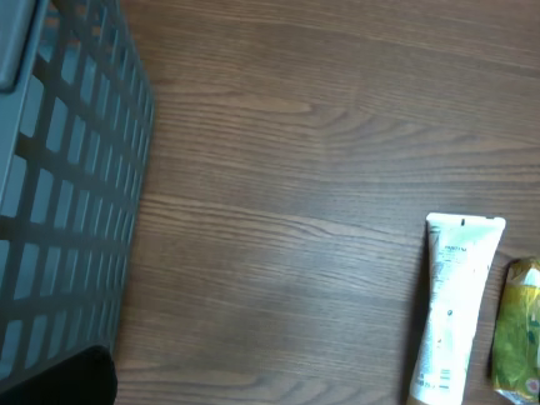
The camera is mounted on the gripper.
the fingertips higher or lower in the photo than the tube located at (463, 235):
Lower
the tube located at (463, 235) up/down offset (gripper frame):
Down: 11.1 centimetres
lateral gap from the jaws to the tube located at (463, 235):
Right: 13.7 centimetres
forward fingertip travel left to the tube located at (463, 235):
28.2 centimetres
